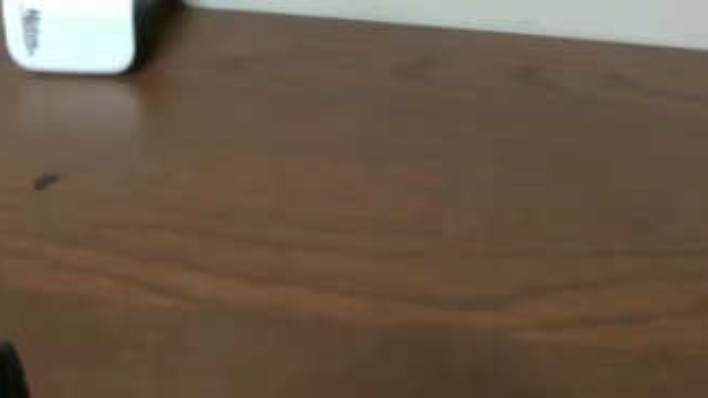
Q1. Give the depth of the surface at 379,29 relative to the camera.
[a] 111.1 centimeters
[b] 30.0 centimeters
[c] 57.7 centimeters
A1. c

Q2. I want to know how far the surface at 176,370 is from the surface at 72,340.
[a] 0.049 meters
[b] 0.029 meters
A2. a

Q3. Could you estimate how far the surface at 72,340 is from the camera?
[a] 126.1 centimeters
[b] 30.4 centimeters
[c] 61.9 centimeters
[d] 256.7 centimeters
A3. b

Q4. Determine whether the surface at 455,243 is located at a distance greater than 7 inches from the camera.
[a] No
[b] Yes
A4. b

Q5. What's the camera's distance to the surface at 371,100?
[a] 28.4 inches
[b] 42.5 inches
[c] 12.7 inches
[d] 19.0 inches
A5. d

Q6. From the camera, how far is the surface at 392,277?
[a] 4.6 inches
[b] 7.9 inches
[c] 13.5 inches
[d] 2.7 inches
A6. c

